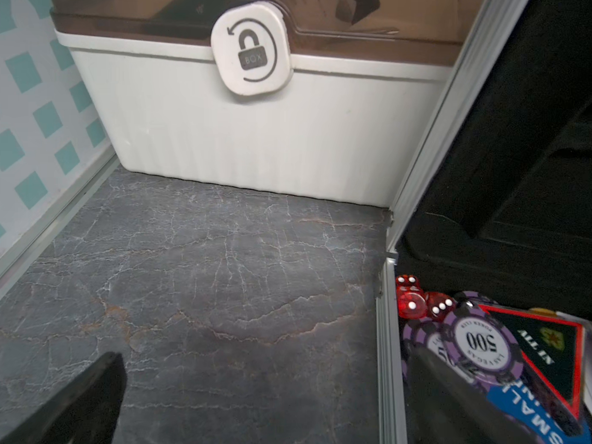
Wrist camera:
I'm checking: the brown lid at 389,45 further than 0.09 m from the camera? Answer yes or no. yes
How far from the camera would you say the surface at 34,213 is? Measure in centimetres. roughly 28.6 cm
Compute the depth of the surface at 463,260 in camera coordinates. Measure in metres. roughly 0.199 m
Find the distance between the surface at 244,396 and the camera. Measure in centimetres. roughly 17.3 cm
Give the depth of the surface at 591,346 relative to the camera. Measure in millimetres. roughly 200 mm
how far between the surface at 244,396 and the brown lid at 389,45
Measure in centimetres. roughly 21.5 cm
